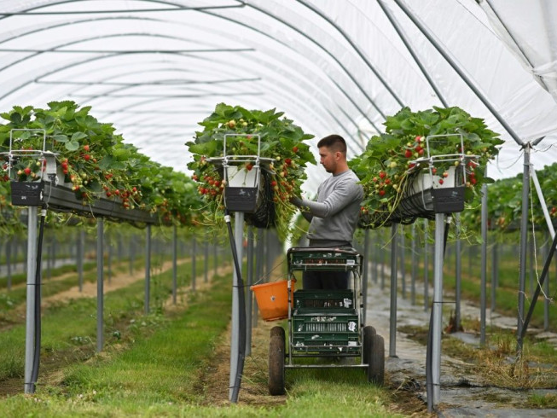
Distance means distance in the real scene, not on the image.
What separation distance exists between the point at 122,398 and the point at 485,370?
13.3 feet

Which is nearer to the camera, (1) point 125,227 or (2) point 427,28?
(2) point 427,28

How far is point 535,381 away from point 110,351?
499 centimetres

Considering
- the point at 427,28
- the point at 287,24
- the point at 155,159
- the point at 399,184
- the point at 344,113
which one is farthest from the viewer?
the point at 155,159

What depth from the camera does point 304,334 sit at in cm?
666

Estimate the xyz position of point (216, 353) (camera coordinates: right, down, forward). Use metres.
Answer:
(-0.80, 1.85, 9.91)

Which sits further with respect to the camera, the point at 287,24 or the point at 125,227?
the point at 125,227

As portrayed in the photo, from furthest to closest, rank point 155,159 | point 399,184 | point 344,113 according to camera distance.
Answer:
point 155,159
point 344,113
point 399,184

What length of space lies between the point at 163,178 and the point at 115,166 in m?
5.27

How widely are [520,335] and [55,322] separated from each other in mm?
7904

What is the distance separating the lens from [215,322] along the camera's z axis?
12.7 metres

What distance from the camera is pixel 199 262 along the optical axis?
38.8 m

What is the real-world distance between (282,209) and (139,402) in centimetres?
215

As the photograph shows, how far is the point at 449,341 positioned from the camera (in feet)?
36.7

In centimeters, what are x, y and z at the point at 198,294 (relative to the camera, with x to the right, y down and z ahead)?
(-206, 221, 1993)

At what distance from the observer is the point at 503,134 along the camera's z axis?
9.53 meters

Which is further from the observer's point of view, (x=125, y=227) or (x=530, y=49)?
(x=125, y=227)

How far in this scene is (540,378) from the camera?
24.7ft

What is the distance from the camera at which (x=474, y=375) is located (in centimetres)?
795

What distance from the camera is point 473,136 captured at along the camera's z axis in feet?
20.6

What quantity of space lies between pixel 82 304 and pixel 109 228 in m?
3.52

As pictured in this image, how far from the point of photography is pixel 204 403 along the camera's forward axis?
20.6ft

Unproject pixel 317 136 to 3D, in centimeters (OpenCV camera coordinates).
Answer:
(97, -181, 1925)
